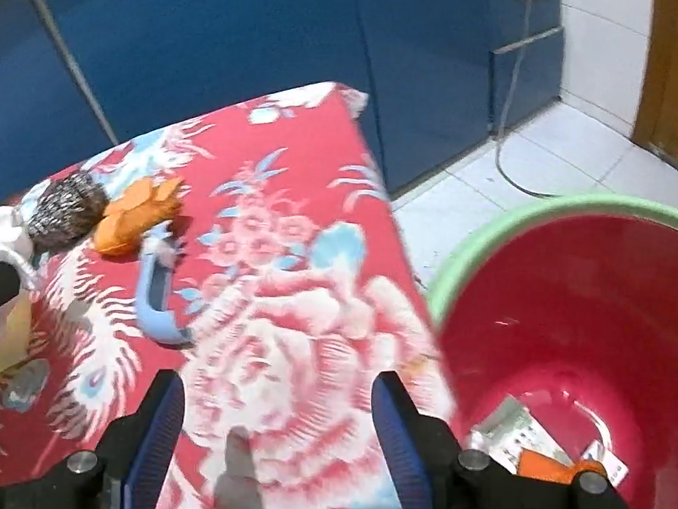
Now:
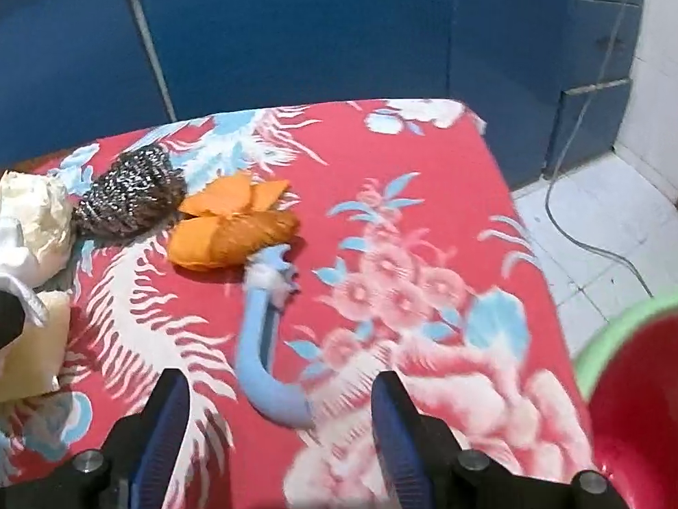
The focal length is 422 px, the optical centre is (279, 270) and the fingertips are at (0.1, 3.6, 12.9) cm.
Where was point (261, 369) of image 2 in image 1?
[153, 311]
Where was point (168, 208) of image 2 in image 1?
[96, 214]
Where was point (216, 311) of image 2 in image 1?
[129, 280]
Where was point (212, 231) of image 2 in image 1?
[116, 221]
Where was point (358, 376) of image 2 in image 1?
[224, 304]
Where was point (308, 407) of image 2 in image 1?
[189, 332]
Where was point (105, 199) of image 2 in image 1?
[47, 216]
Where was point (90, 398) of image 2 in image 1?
[48, 361]
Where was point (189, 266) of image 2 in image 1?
[109, 252]
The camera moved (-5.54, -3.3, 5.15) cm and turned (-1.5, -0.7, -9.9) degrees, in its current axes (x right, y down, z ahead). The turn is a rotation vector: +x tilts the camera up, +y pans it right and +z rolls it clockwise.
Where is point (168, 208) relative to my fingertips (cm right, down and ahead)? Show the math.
Match in image 1: (96, 214)
Lens distortion: too large to triangulate
Depth ≈ 21.8 cm
Right of the camera ≈ -5.9 cm
Down from the camera ≈ -3.3 cm
Offset = (right, down, depth) − fingertips = (-5.9, -3.3, 21.8) − (0.1, 3.6, 12.9) = (-6.0, -6.9, 8.9) cm
Between the fingers? no
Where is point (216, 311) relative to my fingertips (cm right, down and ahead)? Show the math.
Match in image 1: (129, 280)
Lens distortion: too large to triangulate
Depth ≈ 18.4 cm
Right of the camera = (x − centre x) × depth / focal length = (216 − 279) × 18.4 / 422 = -2.7 cm
Down from the camera = (y − centre y) × depth / focal length = (311 − 270) × 18.4 / 422 = 1.8 cm
Offset = (right, down, depth) − fingertips = (-2.7, 1.8, 18.4) − (0.1, 3.6, 12.9) = (-2.8, -1.8, 5.5) cm
Between the fingers? no
